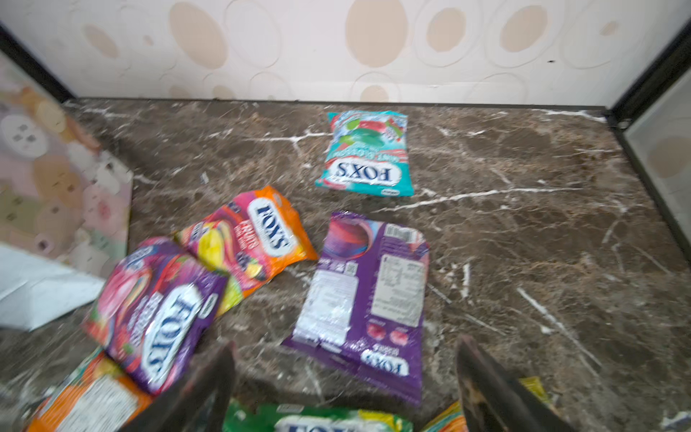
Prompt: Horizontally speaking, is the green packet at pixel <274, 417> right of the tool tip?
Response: no

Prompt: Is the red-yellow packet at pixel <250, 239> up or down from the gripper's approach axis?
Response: down

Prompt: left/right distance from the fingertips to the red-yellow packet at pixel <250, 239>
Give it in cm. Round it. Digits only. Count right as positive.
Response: -11

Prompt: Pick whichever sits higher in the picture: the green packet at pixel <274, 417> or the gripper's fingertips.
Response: the gripper's fingertips

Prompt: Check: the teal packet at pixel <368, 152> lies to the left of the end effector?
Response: no

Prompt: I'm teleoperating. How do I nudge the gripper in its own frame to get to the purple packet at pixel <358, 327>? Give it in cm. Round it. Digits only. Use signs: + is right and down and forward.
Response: 2, 11, 10

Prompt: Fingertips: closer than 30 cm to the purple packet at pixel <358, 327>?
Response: yes

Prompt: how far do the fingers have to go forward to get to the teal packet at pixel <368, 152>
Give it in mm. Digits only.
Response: 281

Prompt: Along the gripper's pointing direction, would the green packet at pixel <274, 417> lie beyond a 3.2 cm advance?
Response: yes

